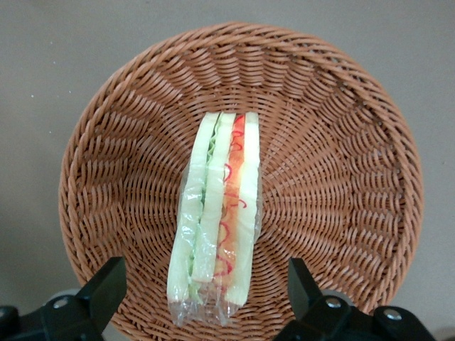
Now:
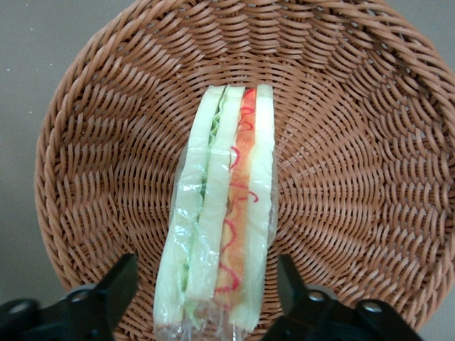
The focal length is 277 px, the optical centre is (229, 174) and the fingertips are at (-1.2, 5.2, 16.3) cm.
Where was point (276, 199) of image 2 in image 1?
[260, 205]
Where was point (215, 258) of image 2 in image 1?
[214, 249]
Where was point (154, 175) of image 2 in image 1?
[158, 187]
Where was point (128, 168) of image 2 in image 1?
[135, 181]
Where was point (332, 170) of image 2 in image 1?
[308, 181]
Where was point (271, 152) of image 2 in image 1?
[257, 168]
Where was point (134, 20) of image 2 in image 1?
[147, 63]
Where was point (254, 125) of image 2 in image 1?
[243, 146]
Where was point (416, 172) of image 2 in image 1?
[376, 183]
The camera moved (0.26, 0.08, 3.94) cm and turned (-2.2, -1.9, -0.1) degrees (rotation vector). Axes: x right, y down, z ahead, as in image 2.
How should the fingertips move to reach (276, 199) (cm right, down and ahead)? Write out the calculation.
Match in image 1: (260, 205)
Lens distortion: small
With the camera's turn undone = (260, 205) rotated by (2.2, 1.9, 0.1) degrees = (269, 194)
Parallax in x = 269 - 276 = -7 px, too small to triangulate
Depth: about 14.8 cm
Right of the camera = (x - centre x) * depth / focal length = (276 - 229) * 14.8 / 277 = 2.5 cm
Down from the camera = (y - centre y) * depth / focal length = (199 - 174) * 14.8 / 277 = 1.3 cm
From the fingertips = (right, down, depth) - fingertips = (2.5, 1.3, 14.8) - (-1.2, 5.2, 16.3) = (3.7, -3.9, -1.5) cm
Is that point where the fingertips would close? no
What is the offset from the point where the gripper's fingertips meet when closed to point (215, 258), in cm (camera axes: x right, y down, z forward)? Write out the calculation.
Match in image 1: (214, 249)
Lens distortion: small
With the camera's turn undone = (214, 249) rotated by (2.2, 1.9, 0.1) degrees = (223, 238)
Parallax in y = 238 - 258 = -20 px
Pixels from centre = 238 - 174 = 64 px
Depth = (focal length * move down - pixels from centre * move ahead) / parallax = (277 * 0.08 - 64 * 3.94) / (-20) = (22.16 - 252.16) / (-20) = -230 / (-20) = 11.5 cm
Right of the camera = (x - centre x) * depth / focal length = (215 - 229) * 11.5 / 277 = -0.6 cm
Down from the camera = (y - centre y) * depth / focal length = (258 - 174) * 11.5 / 277 = 3.5 cm
From the fingertips = (right, down, depth) - fingertips = (-0.6, 3.5, 11.5) - (-1.2, 5.2, 16.3) = (0.6, -1.7, -4.8) cm
Is that point where the fingertips would close? no
